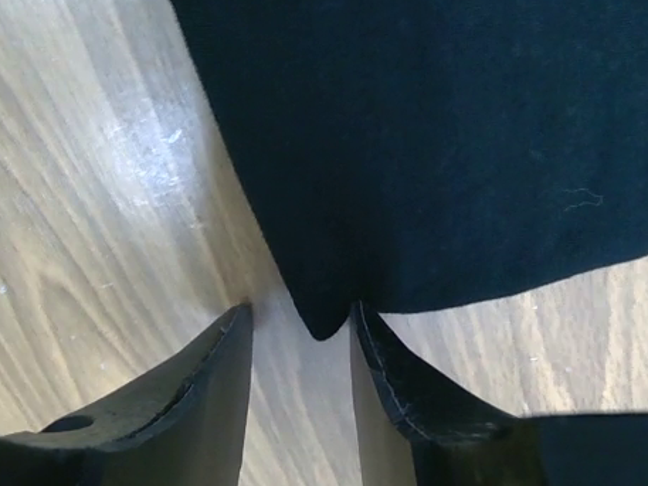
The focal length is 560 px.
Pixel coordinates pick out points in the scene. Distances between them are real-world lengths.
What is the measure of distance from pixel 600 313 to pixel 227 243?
0.105 metres

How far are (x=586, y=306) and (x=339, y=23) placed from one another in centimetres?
10.3

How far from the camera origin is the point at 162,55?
12.0cm

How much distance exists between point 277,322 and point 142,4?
0.084 metres

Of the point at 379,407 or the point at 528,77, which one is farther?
the point at 528,77

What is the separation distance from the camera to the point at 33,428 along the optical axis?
0.166 meters

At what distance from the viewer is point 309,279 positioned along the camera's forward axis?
0.479ft

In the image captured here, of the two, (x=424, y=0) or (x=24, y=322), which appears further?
(x=24, y=322)

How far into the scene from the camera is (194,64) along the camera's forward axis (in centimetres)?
11.9

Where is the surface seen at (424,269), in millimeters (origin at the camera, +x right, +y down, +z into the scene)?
(26, 7, 144)

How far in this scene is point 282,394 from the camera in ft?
0.541

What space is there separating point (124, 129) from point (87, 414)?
0.233 ft

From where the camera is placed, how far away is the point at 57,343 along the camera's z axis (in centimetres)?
15.3

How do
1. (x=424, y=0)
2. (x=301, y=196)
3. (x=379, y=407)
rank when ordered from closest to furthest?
(x=379, y=407)
(x=424, y=0)
(x=301, y=196)

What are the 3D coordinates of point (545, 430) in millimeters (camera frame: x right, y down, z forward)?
(13, 11, 33)

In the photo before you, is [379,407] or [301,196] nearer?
[379,407]

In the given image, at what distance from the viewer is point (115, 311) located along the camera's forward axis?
0.489ft

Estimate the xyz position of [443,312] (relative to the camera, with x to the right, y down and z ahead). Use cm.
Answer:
(3.3, 1.9, 15.4)

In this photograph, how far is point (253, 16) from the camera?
114mm

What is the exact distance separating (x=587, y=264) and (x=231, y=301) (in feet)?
0.308

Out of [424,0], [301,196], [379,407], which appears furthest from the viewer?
[301,196]

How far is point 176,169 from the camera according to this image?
13.2cm

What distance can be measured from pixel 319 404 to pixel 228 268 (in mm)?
53
